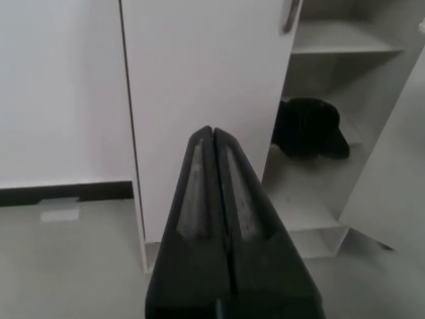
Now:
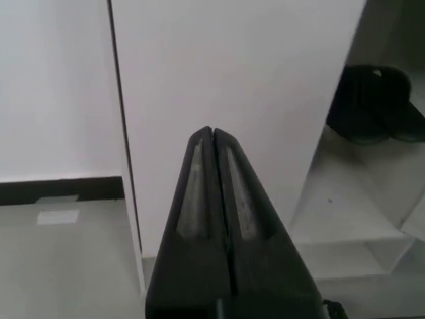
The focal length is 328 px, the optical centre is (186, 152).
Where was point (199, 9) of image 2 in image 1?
[187, 88]
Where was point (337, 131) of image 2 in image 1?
[283, 150]
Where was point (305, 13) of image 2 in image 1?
[249, 87]
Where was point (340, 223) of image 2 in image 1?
[294, 216]
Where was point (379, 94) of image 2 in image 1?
[317, 123]
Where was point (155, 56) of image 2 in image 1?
[161, 113]
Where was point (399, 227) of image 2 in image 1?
[337, 219]
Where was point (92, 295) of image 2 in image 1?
[108, 272]
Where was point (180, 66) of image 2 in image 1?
[176, 117]
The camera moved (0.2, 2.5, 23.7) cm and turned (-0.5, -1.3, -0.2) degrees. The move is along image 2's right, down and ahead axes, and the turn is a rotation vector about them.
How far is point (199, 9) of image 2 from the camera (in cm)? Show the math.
Same point in image 1: (187, 88)
Lens distortion: small
With the camera's turn undone = (187, 88) rotated by (0.5, 1.3, 0.2) degrees = (195, 85)
Parallax in y = 85 - 9 = 76 px
Pixels from centre = 85 - 152 = -67 px
Depth = (focal length · move down - pixels from centre · move ahead) / parallax = (328 · 2.5 - (-67) · 23.7) / 76 = (820 - (-1587.9)) / 76 = 2407.9 / 76 = 31.7 cm
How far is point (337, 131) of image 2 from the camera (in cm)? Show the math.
Same point in image 1: (283, 150)
Lens distortion: small
With the camera's turn undone = (283, 150) rotated by (0.5, 1.3, 0.2) degrees = (291, 147)
Parallax in x = 291 - 337 = -46 px
Pixels from centre = 291 - 186 = 105 px
Depth = (focal length · move right - pixels from centre · move ahead) / parallax = (328 · 0.2 - 105 · 23.7) / (-46) = (65.6 - 2488.5) / (-46) = -2422.9 / (-46) = 52.7 cm
